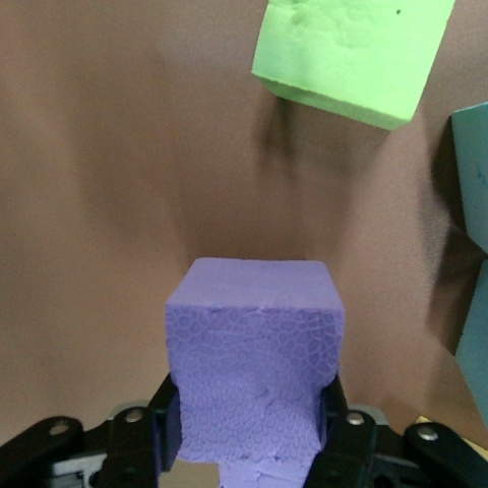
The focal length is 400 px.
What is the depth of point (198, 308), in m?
0.124
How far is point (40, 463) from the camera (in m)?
0.095
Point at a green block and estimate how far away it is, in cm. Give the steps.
Pixel: (352, 58)
Endpoints: (264, 17), (430, 68)
Apparent span = sqrt((430 - 264)^2 + (68 - 17)^2) = 174 px
True span ≈ 5.9 cm
Depth = focal length * true span / apparent span = 400 * 5.9 / 174 = 13.6 cm
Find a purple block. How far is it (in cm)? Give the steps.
Pixel: (254, 327)
Endpoints: (171, 368), (338, 368)
Apparent span = 338 - 171 = 167 px
True span ≈ 5.5 cm
Depth = focal length * true span / apparent span = 400 * 5.5 / 167 = 13.2 cm
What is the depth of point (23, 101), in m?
0.220
